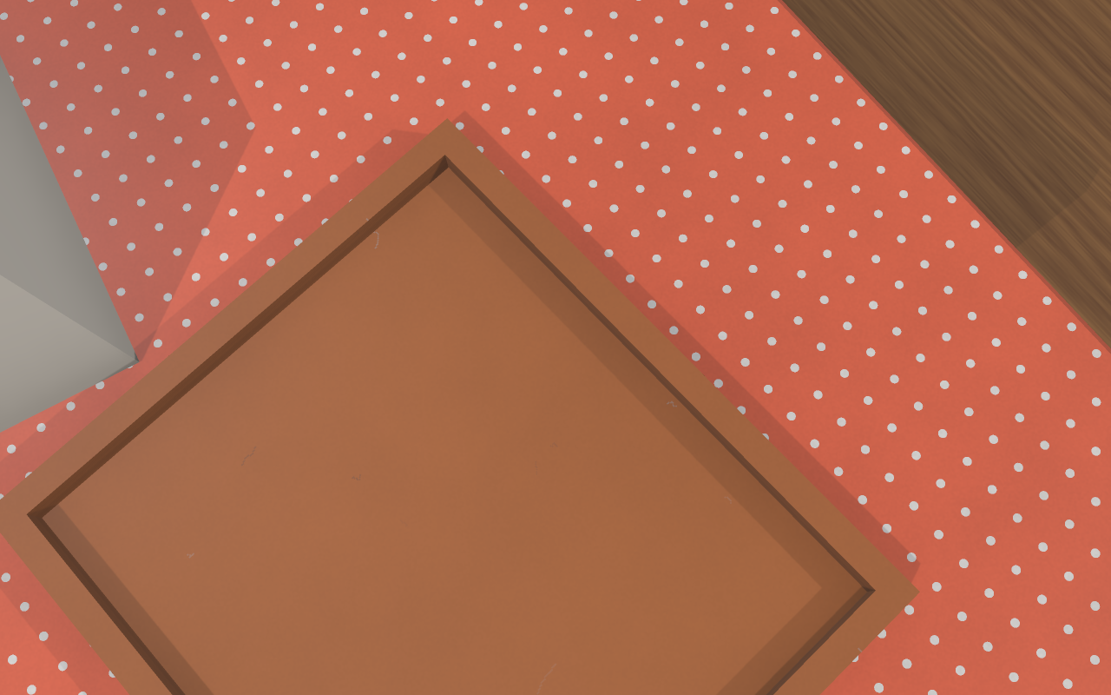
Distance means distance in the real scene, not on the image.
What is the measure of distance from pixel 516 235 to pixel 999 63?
81.3 centimetres

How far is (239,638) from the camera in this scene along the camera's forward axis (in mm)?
247

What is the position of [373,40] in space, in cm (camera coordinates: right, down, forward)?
(-4.6, -7.7, 28.5)

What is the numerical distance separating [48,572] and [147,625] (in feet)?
0.077

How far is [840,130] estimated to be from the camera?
0.906 feet

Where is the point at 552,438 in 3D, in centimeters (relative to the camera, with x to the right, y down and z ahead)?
(-0.1, 2.0, 25.6)

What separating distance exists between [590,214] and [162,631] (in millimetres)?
135

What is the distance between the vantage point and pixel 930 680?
0.244 meters

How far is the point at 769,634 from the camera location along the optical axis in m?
0.244

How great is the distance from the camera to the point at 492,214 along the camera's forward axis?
270mm

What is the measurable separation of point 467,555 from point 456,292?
0.199 ft

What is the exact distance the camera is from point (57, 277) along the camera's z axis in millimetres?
235

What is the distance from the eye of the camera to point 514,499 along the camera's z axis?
253 mm

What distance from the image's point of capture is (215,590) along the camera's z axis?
0.249m

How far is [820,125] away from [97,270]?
0.177 metres

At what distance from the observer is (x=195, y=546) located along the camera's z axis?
0.252 m

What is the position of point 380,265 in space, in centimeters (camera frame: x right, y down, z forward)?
(-4.1, -1.9, 26.7)

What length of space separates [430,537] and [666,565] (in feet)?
0.171
